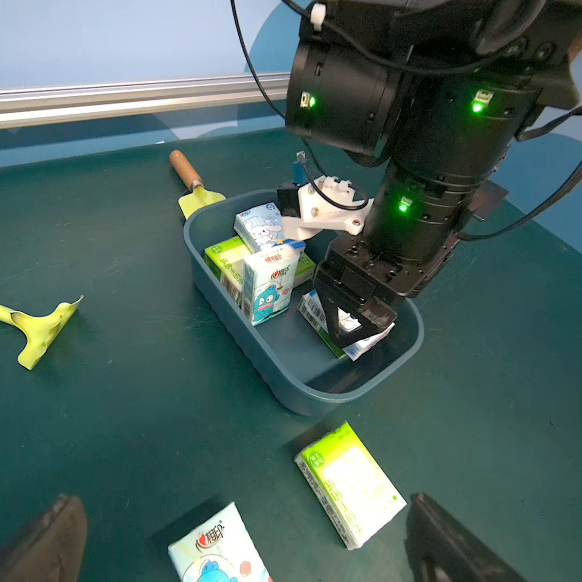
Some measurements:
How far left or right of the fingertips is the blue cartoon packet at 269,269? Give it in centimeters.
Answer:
2.1cm to the right
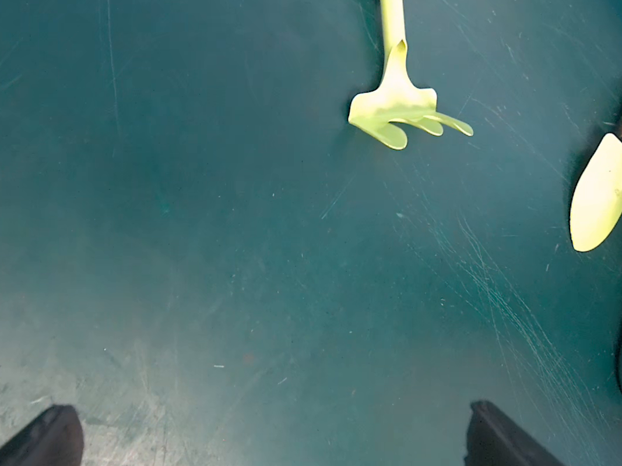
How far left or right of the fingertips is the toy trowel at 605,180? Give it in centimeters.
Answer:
27.9cm to the right
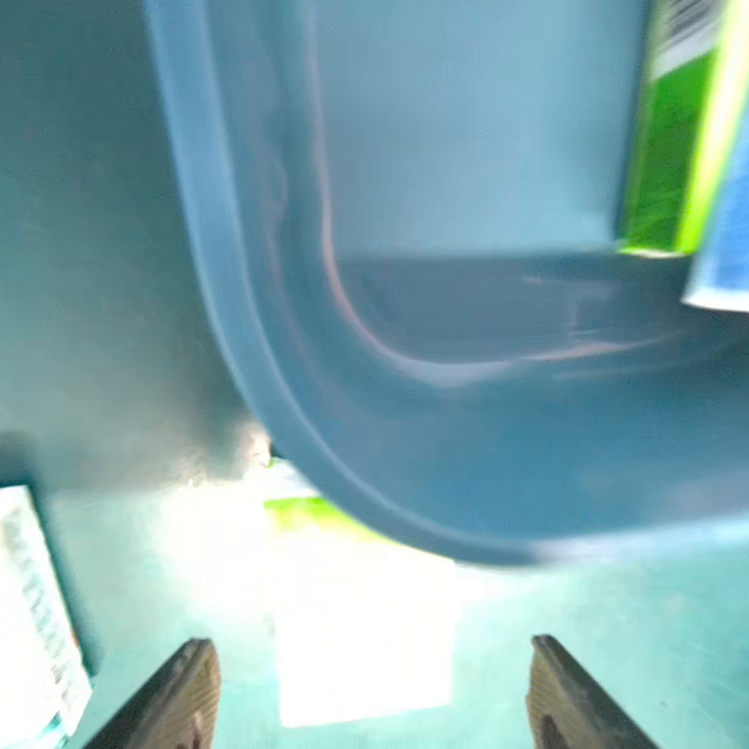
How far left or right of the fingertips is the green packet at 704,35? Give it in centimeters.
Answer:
6.6cm to the right
